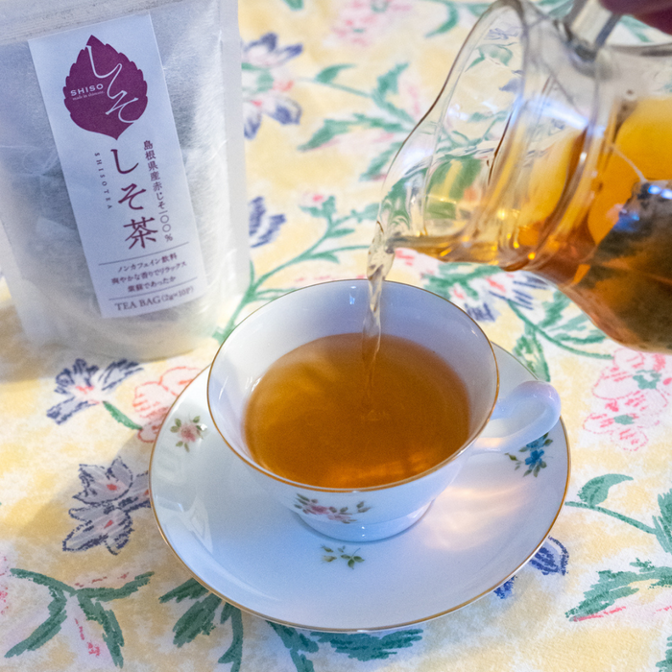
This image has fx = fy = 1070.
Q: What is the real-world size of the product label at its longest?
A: About 10.7 cm.
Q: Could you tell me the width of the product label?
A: Roughly 4.3 cm.
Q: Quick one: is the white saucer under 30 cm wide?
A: yes
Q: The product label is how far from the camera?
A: That's 39.4 cm.
